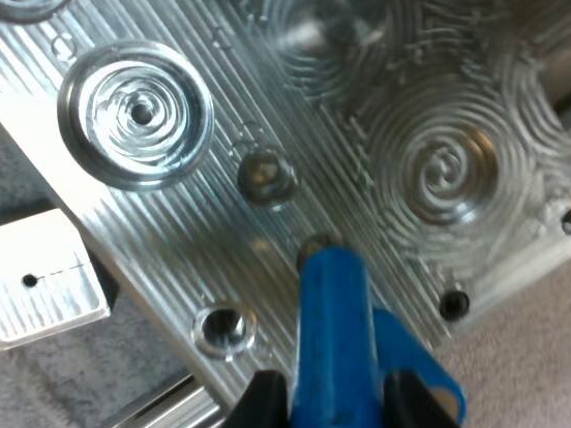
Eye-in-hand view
What's the straight distance from the surface at [144, 10] over to the surface at [223, 126]?
About 4 centimeters.
What's the distance to the metal fixture at [171, 247] from the camera position?
About 18 centimeters.
Depth to the blue cylinder at [328, 330], please.
About 12 centimeters.
Estimate, in the real 3D scene, the distance from the blue cylinder at [328, 330] to the metal fixture at [171, 247].
About 8 centimeters.
Give the depth of the surface at [239, 208] relative to the camera.
About 18 centimeters.
Is the surface at [54, 300] nearer than 10 centimeters to the camera or not?
Nope.
